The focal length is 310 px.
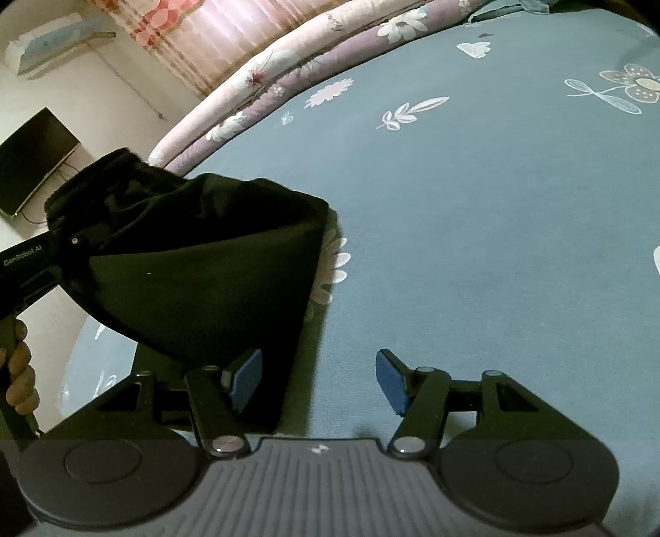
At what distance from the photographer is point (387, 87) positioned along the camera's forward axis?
1.631 ft

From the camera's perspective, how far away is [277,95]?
0.86m

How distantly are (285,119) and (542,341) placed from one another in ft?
2.56

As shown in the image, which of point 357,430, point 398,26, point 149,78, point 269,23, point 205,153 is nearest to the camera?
point 357,430

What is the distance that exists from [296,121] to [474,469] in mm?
757

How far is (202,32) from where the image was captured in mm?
1649

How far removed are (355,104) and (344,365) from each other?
514 millimetres

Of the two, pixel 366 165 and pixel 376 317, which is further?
pixel 366 165

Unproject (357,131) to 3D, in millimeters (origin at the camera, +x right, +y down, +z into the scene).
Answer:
(58, -247, 452)

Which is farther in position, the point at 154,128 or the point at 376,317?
the point at 154,128

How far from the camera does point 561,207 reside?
0.18 meters

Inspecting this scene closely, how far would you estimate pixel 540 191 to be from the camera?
7.99 inches

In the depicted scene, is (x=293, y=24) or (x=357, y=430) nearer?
(x=357, y=430)

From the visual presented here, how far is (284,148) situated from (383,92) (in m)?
0.23

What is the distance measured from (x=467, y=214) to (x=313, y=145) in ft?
1.18

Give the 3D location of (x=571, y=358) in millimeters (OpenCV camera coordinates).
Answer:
(149, 44, 134)

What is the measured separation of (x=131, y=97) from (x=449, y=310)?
9.039 ft

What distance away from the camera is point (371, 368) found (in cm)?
21.5

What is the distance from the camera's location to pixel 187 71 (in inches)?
76.14

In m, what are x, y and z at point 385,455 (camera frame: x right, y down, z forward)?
(0.013, 0.034, 0.053)

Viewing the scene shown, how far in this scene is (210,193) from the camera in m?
0.23

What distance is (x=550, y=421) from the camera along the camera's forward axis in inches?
2.12

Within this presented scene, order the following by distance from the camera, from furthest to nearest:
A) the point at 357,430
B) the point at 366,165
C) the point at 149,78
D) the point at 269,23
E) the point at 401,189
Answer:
the point at 149,78 > the point at 269,23 > the point at 366,165 > the point at 401,189 > the point at 357,430
